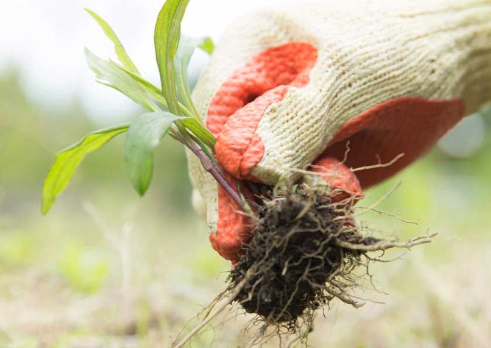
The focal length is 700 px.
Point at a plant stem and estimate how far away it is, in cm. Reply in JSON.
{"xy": [211, 168], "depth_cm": 26.3}
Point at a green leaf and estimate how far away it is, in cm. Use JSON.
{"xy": [72, 163], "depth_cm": 26.6}
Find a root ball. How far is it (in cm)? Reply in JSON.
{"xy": [296, 258], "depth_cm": 25.2}
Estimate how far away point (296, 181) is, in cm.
27.0
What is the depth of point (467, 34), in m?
0.324
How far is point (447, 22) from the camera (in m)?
0.318
